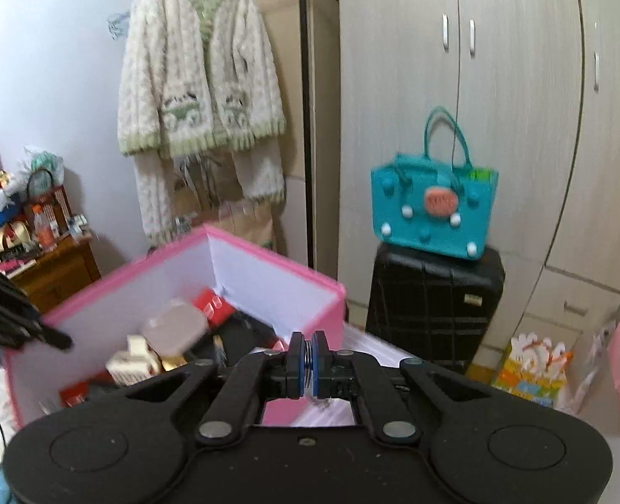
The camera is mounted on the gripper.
depth from camera for the surface at (244, 339)
Roughly is fine. 32 centimetres
depth from camera for the surface at (63, 280)
Roughly is fine. 90 centimetres
depth from camera for the surface at (305, 49)
Roughly is fine. 63 centimetres
depth from camera for the surface at (272, 309)
Roughly is fine. 35 centimetres
depth from camera for the surface at (510, 300)
Roughly is fine. 86 centimetres
depth from camera for the surface at (266, 150)
Roughly is fine. 116 centimetres
what is distance of the surface at (146, 443) to the camera
Roughly is fine. 5 centimetres
